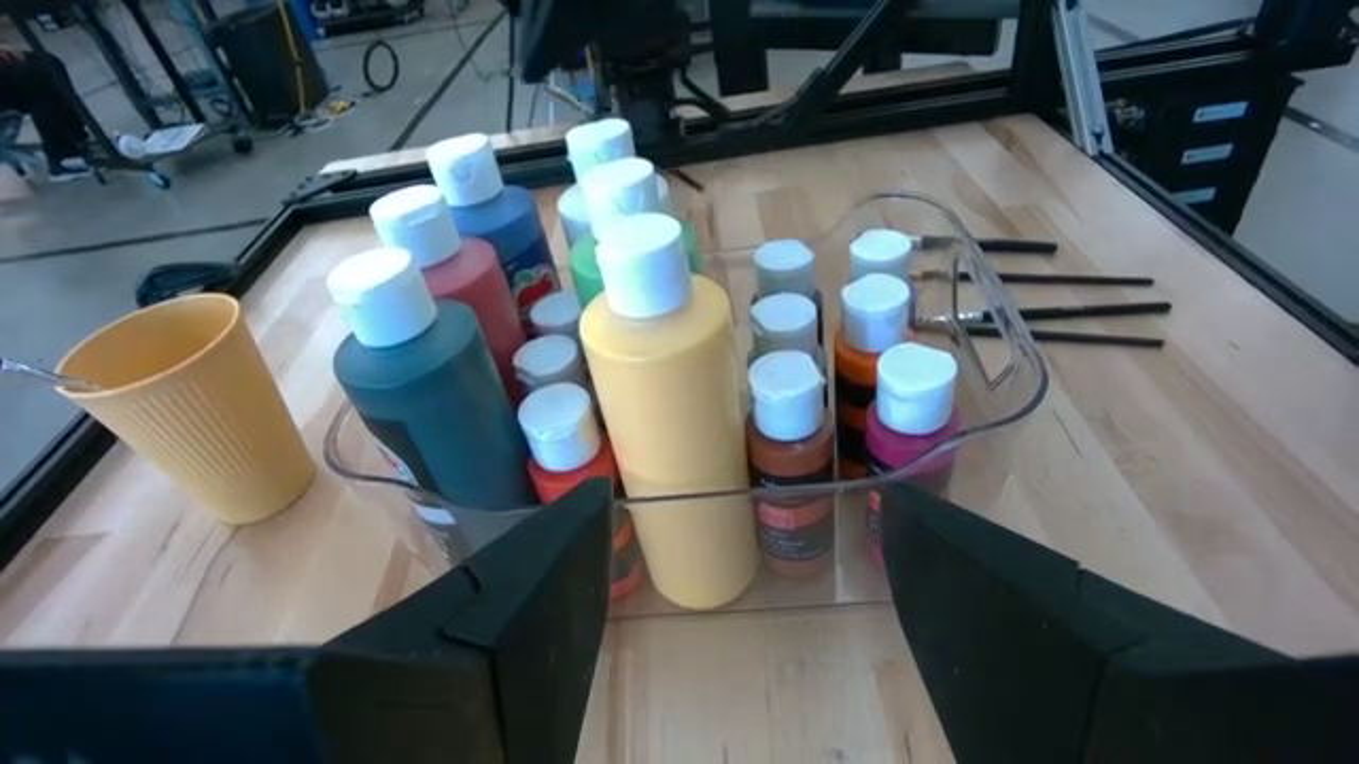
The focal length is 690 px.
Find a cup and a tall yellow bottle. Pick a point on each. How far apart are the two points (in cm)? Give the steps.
Cup: pixel (185, 402), depth ≈ 30.9 cm
Tall yellow bottle: pixel (659, 340), depth ≈ 20.6 cm
Difference across the image ≈ 22.0 cm
Depth difference = 30.9 - 20.6 = 10.3 cm
Total distance = √(difference across the image² + depth difference²) = √(22.0² + 10.3²) = 24.3 cm
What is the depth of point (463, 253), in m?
0.27
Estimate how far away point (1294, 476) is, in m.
0.30
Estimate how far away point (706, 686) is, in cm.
26.8
